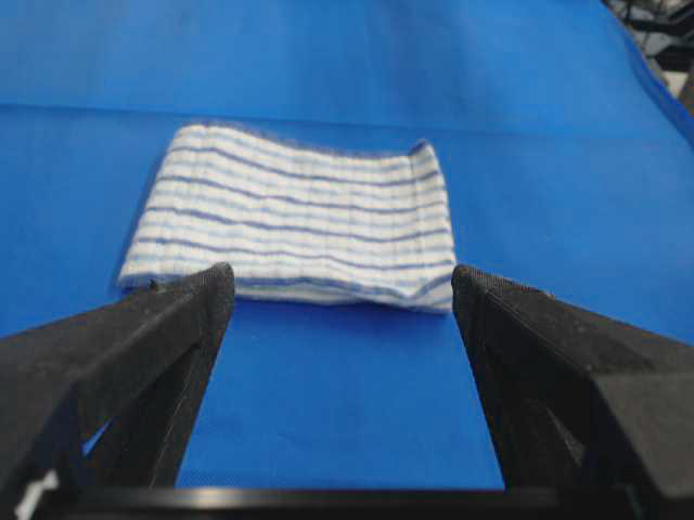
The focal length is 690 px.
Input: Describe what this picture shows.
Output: A white cloth with blue stripes lies on a blue surface, with two dark gripper fingers in the foreground.
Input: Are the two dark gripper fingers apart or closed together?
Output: The two gripper fingers are apart.
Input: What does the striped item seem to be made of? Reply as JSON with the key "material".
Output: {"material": "fabric"}
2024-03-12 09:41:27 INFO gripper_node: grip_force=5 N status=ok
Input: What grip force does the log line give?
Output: 5 N
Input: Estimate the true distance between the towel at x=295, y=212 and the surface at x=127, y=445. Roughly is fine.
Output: 306 mm
